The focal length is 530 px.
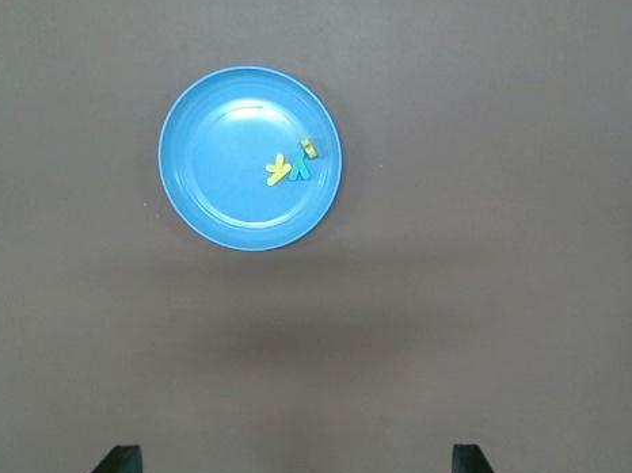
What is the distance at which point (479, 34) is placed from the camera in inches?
22.62

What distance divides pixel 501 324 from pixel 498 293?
0.135 feet

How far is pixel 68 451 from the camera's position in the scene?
2.207ft

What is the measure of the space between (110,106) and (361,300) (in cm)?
36.0

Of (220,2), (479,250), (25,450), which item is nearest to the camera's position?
(220,2)

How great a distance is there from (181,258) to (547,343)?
46.3cm

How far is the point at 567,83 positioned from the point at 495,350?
0.326m

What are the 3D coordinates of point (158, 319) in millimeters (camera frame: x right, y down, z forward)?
(-191, 101, 637)

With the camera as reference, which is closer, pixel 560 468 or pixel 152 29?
pixel 152 29

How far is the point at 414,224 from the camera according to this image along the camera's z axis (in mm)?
616

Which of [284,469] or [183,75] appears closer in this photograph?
[183,75]

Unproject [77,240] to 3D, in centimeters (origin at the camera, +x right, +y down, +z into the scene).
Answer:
(-27.7, 0.5, 61.8)

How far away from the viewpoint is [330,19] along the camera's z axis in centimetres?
57.1

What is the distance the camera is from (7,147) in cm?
59.7

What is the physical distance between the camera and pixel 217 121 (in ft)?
1.923

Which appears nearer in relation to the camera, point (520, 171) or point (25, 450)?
point (520, 171)

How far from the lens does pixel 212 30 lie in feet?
1.881

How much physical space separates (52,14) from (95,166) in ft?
0.531

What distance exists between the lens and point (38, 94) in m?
0.586

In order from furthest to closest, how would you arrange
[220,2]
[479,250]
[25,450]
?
[25,450] → [479,250] → [220,2]

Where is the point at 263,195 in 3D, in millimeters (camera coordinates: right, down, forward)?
(-59, -46, 602)

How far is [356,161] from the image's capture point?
601 mm

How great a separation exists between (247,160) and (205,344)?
0.231 m
